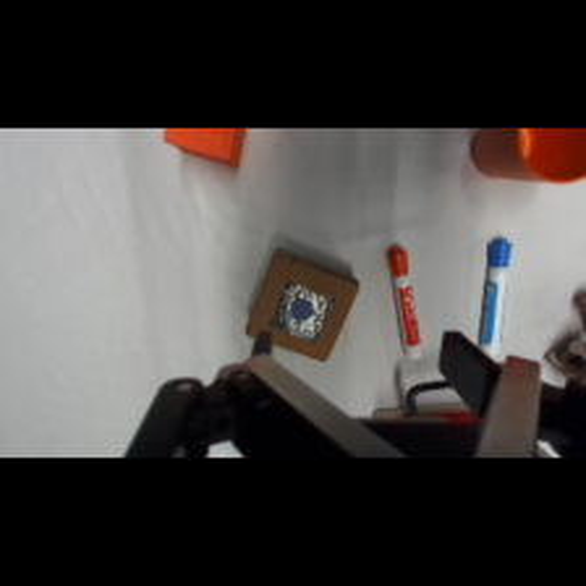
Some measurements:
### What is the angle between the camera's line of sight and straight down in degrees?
14

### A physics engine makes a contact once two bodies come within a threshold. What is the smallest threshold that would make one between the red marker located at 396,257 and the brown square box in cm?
4.2

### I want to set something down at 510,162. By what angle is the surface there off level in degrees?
83

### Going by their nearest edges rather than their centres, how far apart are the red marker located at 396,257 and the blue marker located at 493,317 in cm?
6.3

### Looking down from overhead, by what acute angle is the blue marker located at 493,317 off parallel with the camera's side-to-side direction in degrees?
89

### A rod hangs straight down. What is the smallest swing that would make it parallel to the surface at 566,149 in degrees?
10

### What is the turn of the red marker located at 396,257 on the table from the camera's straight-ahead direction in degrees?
12

